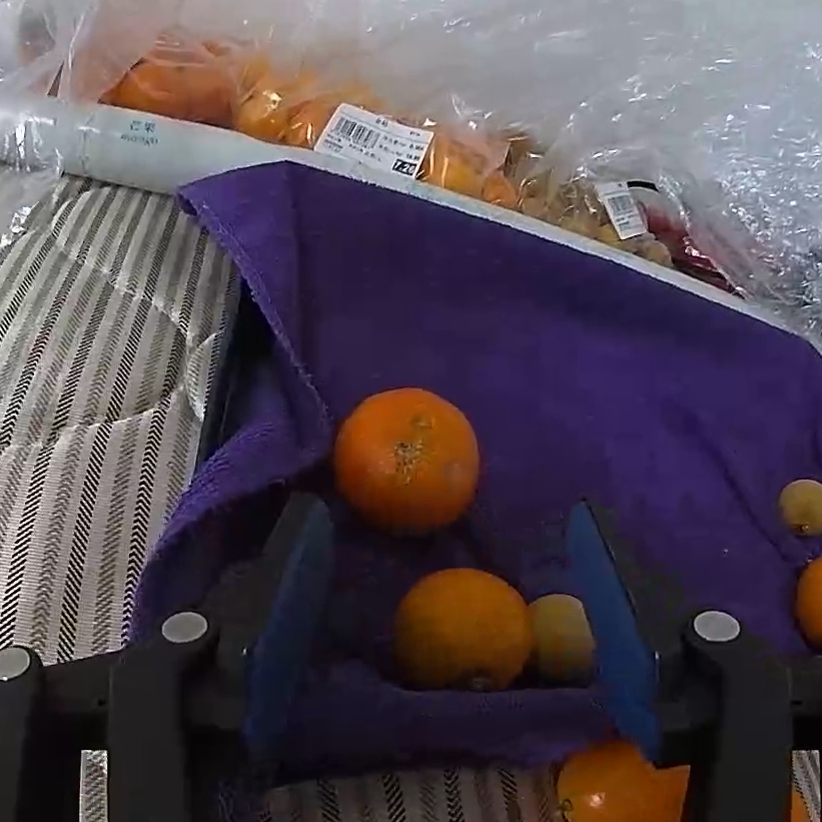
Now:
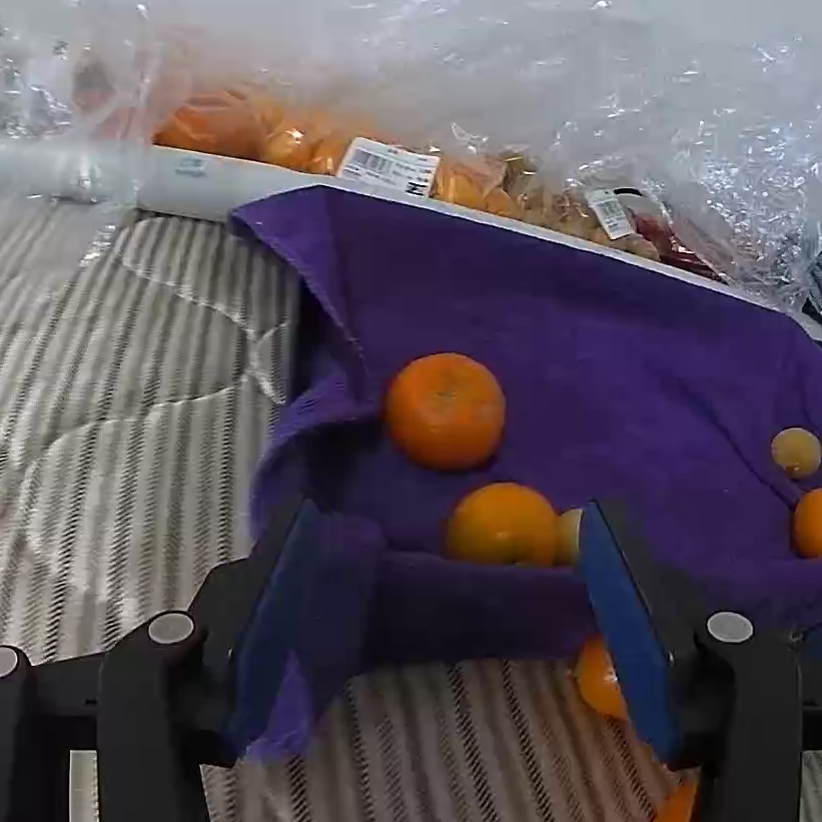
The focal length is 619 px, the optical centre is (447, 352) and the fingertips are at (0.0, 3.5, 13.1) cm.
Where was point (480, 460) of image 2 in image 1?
[444, 525]
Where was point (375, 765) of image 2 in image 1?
out of view
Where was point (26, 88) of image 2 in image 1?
out of view
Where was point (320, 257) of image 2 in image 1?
[274, 254]
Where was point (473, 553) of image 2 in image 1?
[423, 658]
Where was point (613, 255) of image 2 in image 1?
[622, 262]
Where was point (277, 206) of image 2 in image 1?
[230, 187]
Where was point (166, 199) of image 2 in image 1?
[112, 168]
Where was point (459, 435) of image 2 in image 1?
[420, 497]
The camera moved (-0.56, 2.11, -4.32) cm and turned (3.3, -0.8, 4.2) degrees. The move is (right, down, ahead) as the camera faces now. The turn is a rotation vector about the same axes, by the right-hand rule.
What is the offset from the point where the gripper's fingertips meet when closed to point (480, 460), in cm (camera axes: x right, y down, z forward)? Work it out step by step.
In image 1: (444, 525)
Lens distortion: small
Corrected for the turn = (444, 525) rotated by (-3.3, 0.8, -4.2) degrees = (467, 564)
Parallax in y = 564 - 460 = 104 px
Pixels from centre = 564 - 352 = 212 px
Depth = (focal length · move down - pixels from centre · move ahead) / parallax = (619 · 2.11 - 212 · (-4.32)) / 104 = (1306.09 - (-915.84)) / 104 = 2221.93 / 104 = 21.4 cm
Right of the camera = (x - centre x) · depth / focal length = (480 - 447) · 21.4 / 619 = 1.1 cm
Down from the camera = (y - centre y) · depth / focal length = (460 - 352) · 21.4 / 619 = 3.7 cm
Offset = (right, down, depth) - fingertips = (1.1, 3.7, 21.4) - (0.0, 3.5, 13.1) = (1.1, 0.2, 8.3) cm
Would closing now pinch that exact spot? no
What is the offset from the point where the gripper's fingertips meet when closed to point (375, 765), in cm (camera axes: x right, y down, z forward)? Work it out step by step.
In image 1: out of view, so can't triangulate
Depth ≈ 13.0 cm
Right of the camera ≈ -1.8 cm
Down from the camera ≈ 10.4 cm
Offset = (right, down, depth) - fingertips = (-1.8, 10.4, 13.0) - (0.0, 3.5, 13.1) = (-1.8, 6.9, -0.1) cm
Would closing now pinch that exact spot? no
